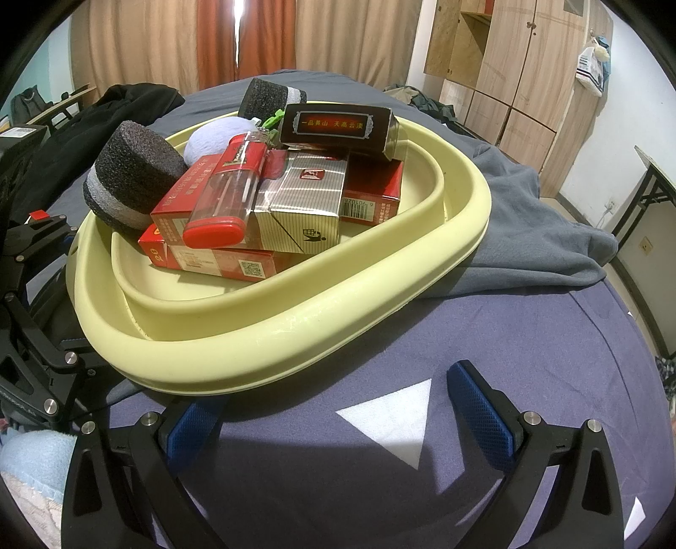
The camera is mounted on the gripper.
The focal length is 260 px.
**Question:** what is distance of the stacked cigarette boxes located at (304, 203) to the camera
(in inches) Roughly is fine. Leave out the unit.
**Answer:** 4

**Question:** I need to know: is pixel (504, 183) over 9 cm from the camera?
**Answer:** Yep

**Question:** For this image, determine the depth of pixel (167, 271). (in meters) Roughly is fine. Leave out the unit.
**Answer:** 0.13

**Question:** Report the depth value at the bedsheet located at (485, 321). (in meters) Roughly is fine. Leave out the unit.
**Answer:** 0.13

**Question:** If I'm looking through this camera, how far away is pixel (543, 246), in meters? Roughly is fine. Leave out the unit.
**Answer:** 0.14

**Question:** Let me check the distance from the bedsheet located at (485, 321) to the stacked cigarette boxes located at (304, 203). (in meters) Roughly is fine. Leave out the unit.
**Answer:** 0.11

